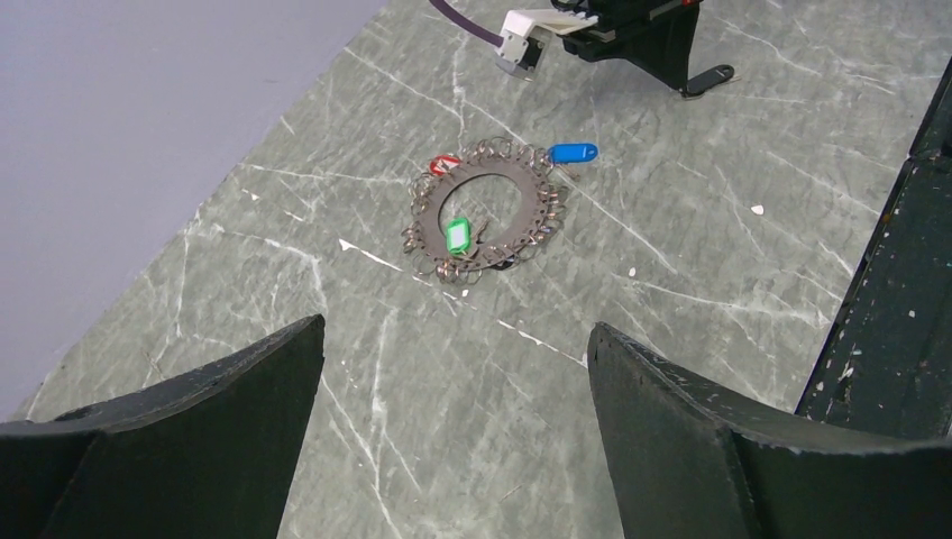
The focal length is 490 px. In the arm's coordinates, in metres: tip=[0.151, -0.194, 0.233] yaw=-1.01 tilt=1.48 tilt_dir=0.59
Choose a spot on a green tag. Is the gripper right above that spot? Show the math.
Green tag: at (457, 229)
Spot straight below the gripper: (578, 474)
Error right in the image ≈ -0.090 m
Error up in the image ≈ 0.223 m
Image right, in the arm's axes = (cos(yaw), sin(yaw)) = (cos(-1.01), sin(-1.01)) = (0.532, -0.847)
Image up, in the arm's axes = (-sin(yaw), cos(yaw)) = (0.847, 0.532)
Move = error right · image right + error up · image up = -0.090 · (0.532, -0.847) + 0.223 · (0.847, 0.532) = (0.141, 0.195) m
Goal = tip + move = (0.151, -0.194) + (0.141, 0.195) = (0.292, 0.001) m
Distance to move = √(0.141² + 0.195²) = 0.241 m
Lined up (within 0.02 m)? 0.241 ≥ 0.02, so no
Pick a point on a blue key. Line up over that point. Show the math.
Blue key: at (579, 152)
Spot straight below the gripper: (578, 474)
Error right in the image ≈ 0.034 m
Error up in the image ≈ 0.283 m
Image right, in the arm's axes = (cos(yaw), sin(yaw)) = (cos(-1.01), sin(-1.01)) = (0.532, -0.847)
Image up, in the arm's axes = (-sin(yaw), cos(yaw)) = (0.847, 0.532)
Move = error right · image right + error up · image up = 0.034 · (0.532, -0.847) + 0.283 · (0.847, 0.532) = (0.258, 0.122) m
Goal = tip + move = (0.151, -0.194) + (0.258, 0.122) = (0.409, -0.072) m
Distance to move = √(0.258² + 0.122²) = 0.285 m
Lined up before the move (within 0.02 m)? 0.285 ≥ 0.02, so no
